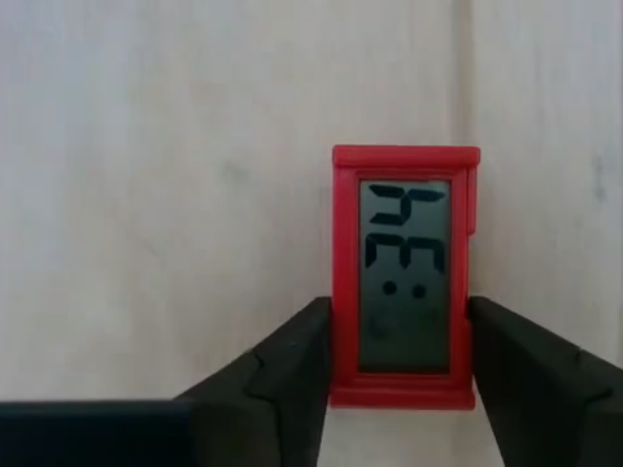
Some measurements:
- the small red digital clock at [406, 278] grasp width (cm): 3
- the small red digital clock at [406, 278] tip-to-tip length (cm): 6
